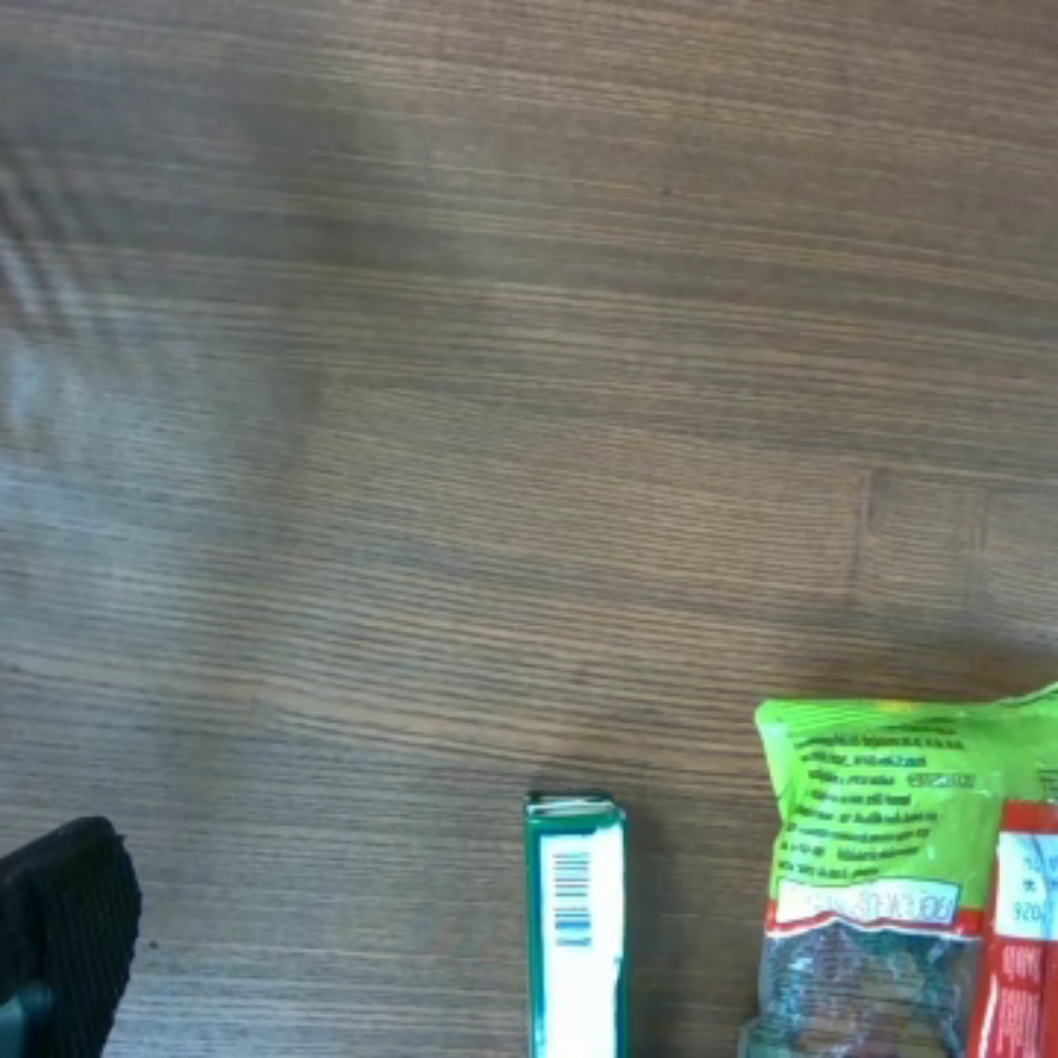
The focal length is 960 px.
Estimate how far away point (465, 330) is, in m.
0.28
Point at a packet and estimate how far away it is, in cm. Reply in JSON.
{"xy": [894, 774], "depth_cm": 24.0}
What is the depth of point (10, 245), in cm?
27.0
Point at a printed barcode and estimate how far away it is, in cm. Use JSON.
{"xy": [568, 862], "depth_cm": 23.1}
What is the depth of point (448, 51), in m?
0.29
